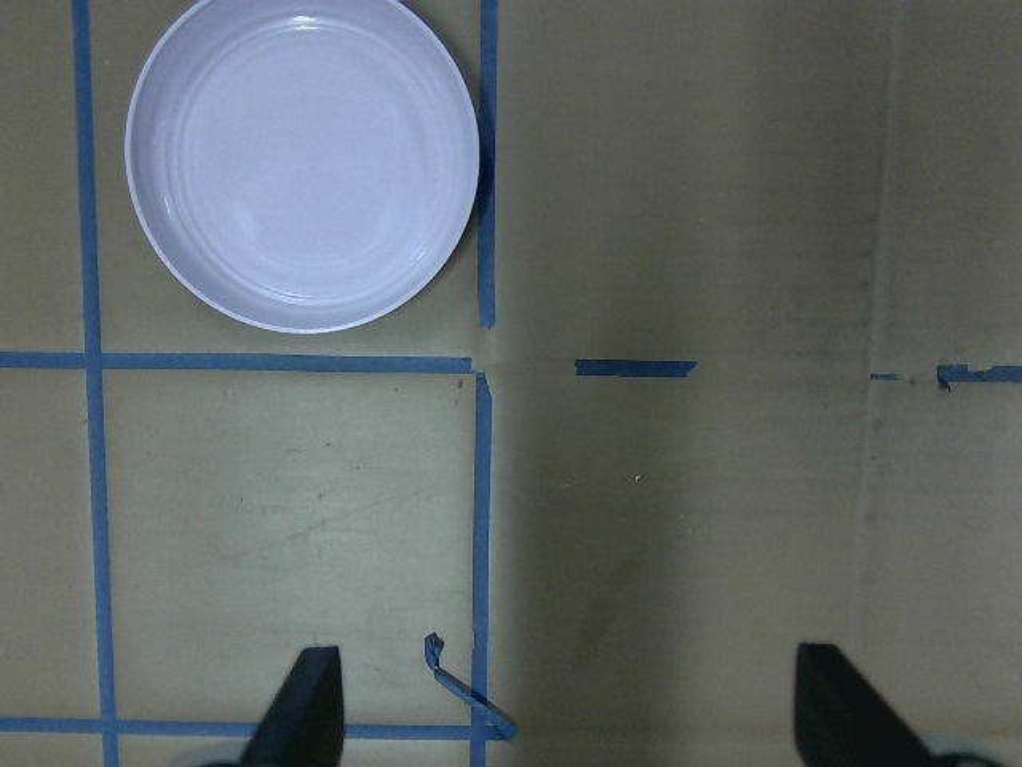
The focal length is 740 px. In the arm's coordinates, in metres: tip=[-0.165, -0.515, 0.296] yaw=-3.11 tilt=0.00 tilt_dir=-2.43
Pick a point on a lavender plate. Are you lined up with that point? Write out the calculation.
Lavender plate: pixel (305, 160)
Where the gripper would land: (534, 427)
Offset right in the image: about -0.135 m
Offset up in the image: about 0.163 m
Image right, in the arm's axes = (cos(yaw), sin(yaw)) = (cos(-3.11), sin(-3.11)) = (-1.000, -0.032)
Image up, in the arm's axes = (-sin(yaw), cos(yaw)) = (0.032, -1.000)
Move = offset right * image right + offset up * image up = -0.135 * (-1.000, -0.032) + 0.163 * (0.032, -1.000) = (0.140, -0.159) m
New position = tip + move = (-0.165, -0.515) + (0.140, -0.159) = (-0.025, -0.674) m
Length of the move = sqrt(0.140^2 + (-0.159)^2) = 0.212 m
Lined up (within 0.02 m)? 0.212 >= 0.02, so no
